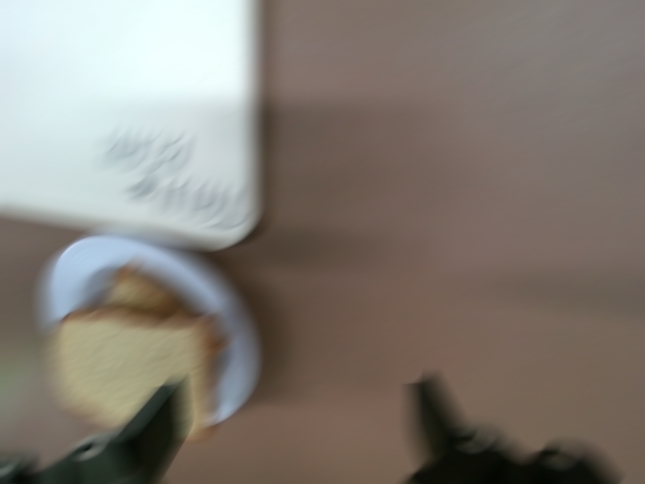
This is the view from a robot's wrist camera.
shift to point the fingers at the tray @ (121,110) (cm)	left 15.6, up 15.1
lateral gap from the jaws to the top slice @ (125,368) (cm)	left 16.1
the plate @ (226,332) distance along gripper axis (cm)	17.7
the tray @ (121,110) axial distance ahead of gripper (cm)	17.6
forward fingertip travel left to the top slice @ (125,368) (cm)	16.7
